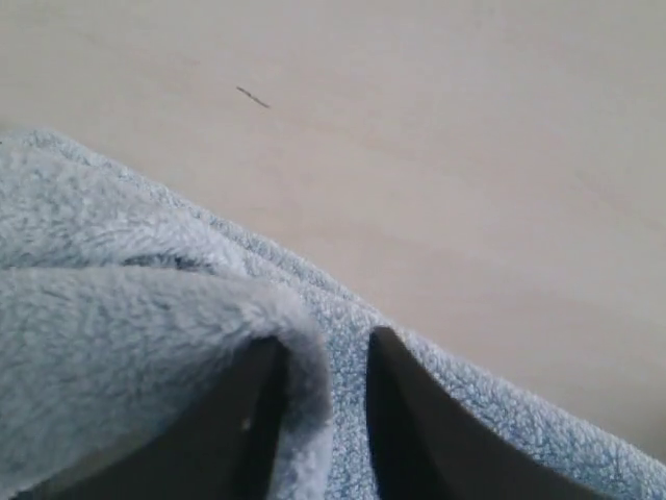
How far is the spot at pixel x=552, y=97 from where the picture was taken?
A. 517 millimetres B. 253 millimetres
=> B. 253 millimetres
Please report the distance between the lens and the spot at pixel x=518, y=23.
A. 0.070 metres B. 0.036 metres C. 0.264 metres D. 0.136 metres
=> C. 0.264 metres
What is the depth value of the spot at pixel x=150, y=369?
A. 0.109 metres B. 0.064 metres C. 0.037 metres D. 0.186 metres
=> A. 0.109 metres
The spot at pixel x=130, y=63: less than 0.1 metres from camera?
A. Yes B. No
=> B. No
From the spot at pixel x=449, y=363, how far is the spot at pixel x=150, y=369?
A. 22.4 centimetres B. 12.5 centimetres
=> B. 12.5 centimetres
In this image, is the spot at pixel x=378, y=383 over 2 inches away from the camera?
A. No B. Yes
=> B. Yes
